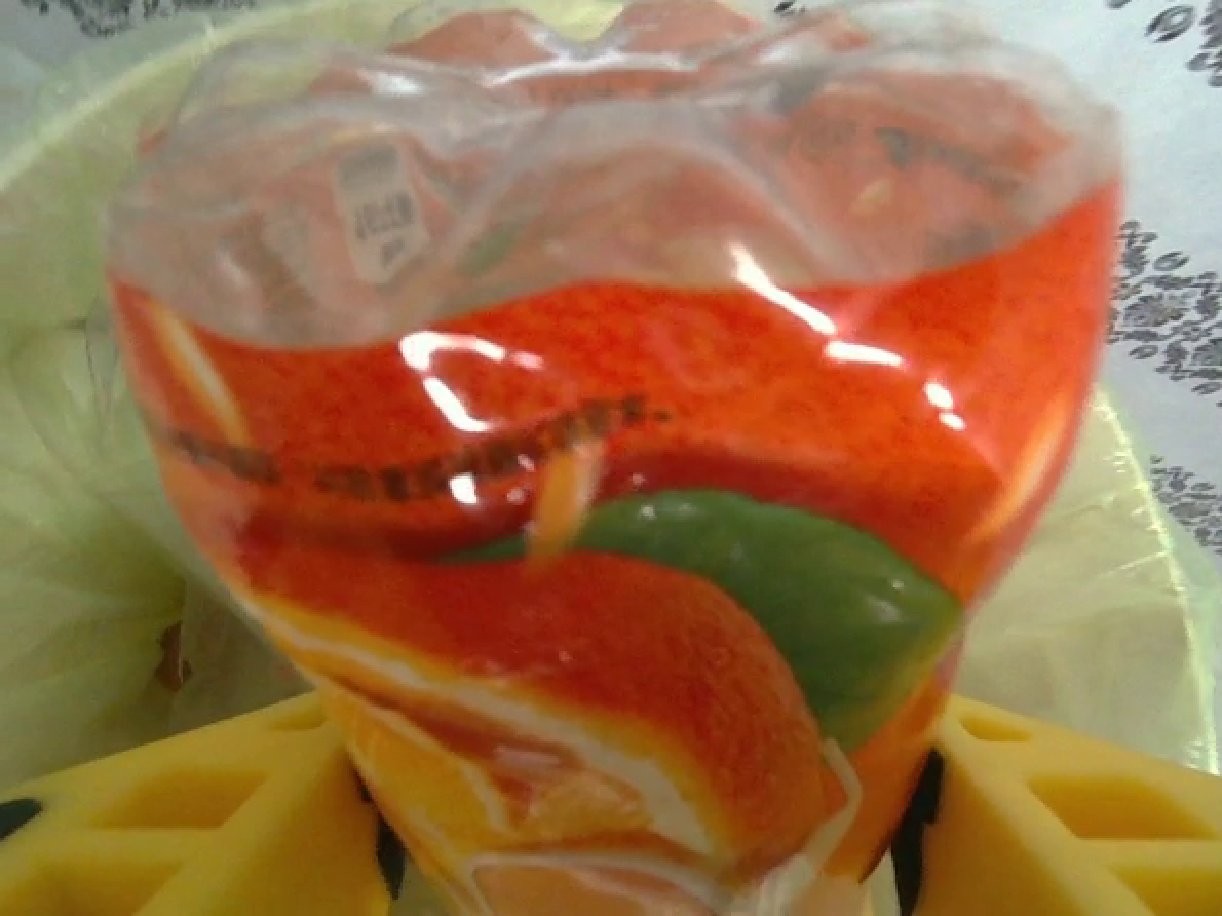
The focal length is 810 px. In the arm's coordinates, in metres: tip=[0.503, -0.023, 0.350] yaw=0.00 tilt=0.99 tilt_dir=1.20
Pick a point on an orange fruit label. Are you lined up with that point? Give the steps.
Orange fruit label: pixel (617, 547)
Spot straight below the gripper: (650, 724)
Error right in the picture ~ -0.024 m
Error up in the picture ~ 0.007 m
Picture right, in the arm's axes = (cos(yaw), sin(yaw)) = (cos(0.00), sin(0.00)) = (1.000, 0.000)
Picture up, in the arm's axes = (-sin(yaw), cos(yaw)) = (0.000, 1.000)
Move = error right * picture right + error up * picture up = -0.024 * (1.000, 0.000) + 0.007 * (0.000, 1.000) = (-0.024, 0.007) m
New position = tip + move = (0.503, -0.023) + (-0.024, 0.007) = (0.479, -0.016) m
Length of the move = sqrt((-0.024)**2 + 0.007**2) = 0.025 m
Lined up (within 0.02 m)? 0.025 >= 0.02, so no
